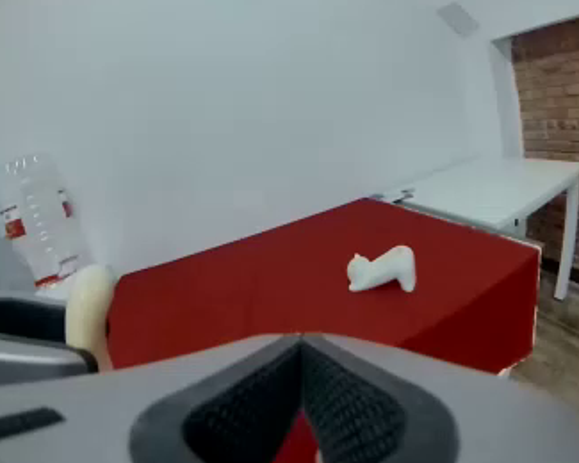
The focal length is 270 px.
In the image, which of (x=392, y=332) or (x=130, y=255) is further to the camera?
(x=130, y=255)

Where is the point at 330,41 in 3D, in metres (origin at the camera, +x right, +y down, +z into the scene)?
(0.184, -0.848, 1.025)

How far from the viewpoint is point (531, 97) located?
43.77 inches

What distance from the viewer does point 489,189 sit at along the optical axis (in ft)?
3.04

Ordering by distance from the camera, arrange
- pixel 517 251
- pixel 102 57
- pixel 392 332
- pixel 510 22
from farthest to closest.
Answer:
pixel 510 22, pixel 102 57, pixel 517 251, pixel 392 332

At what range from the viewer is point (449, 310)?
0.47m

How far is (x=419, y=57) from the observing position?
1.15m

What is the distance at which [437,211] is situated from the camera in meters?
0.91

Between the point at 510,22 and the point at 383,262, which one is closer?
the point at 383,262

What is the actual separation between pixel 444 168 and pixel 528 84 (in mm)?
746

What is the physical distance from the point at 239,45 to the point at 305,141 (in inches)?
19.52

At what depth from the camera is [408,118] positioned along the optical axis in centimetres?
122.5

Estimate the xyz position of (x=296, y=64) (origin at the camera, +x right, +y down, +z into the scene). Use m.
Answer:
(0.029, -0.711, 1.021)

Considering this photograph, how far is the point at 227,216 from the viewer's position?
44.21 inches

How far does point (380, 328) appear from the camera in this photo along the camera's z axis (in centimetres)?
49.4

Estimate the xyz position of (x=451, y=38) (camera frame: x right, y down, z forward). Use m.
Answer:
(0.939, -1.090, 1.167)

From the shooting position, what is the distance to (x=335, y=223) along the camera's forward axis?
105.4 cm

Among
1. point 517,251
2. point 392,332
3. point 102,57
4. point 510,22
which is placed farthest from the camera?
point 510,22

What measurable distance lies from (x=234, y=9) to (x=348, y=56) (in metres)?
0.55

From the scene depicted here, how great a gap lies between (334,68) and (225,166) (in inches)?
25.83

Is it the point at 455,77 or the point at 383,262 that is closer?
the point at 383,262

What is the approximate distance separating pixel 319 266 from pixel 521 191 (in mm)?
827

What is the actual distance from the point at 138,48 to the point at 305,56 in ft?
2.30
